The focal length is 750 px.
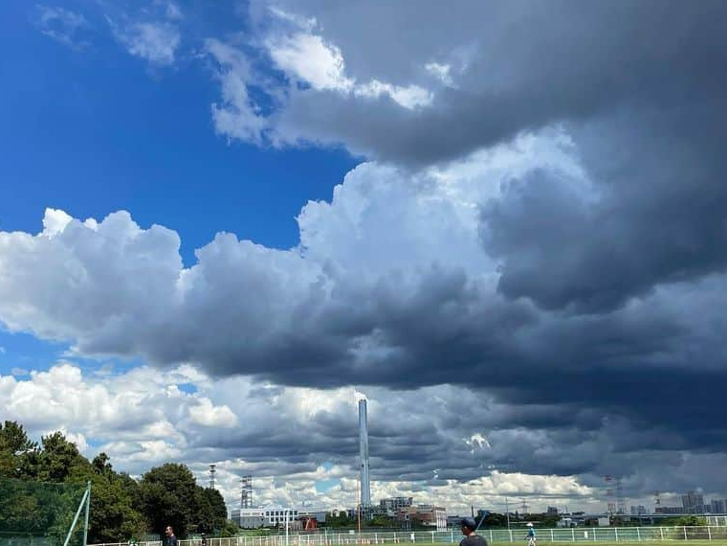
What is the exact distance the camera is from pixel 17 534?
4116cm

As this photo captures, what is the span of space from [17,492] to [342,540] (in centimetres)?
3648

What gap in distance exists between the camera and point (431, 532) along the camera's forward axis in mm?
61854

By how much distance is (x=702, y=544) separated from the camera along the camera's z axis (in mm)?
45069

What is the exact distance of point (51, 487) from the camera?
4421 cm

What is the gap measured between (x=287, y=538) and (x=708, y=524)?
38251 mm

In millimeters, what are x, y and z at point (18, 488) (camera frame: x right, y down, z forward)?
(-19663, 12263, 41602)

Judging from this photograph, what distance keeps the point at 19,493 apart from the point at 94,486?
1201 inches

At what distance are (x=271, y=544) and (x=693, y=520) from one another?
134ft

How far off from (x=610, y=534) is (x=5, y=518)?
3989 cm

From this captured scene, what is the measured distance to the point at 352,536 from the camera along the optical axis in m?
69.9

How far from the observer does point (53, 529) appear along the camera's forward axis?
1739 inches

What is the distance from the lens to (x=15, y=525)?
41094mm

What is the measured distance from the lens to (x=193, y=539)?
2578 inches

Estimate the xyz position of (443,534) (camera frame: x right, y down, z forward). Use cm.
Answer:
(664, 2174, 6115)

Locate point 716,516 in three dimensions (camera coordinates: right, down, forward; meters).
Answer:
(32.14, 22.20, 67.32)

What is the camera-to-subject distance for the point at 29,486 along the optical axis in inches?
1678
